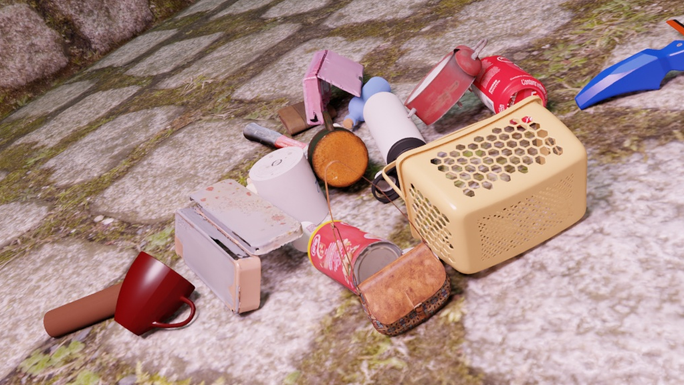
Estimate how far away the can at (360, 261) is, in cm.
69.2
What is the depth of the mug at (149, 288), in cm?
79.3
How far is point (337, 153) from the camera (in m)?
0.860
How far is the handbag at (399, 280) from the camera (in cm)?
60.1
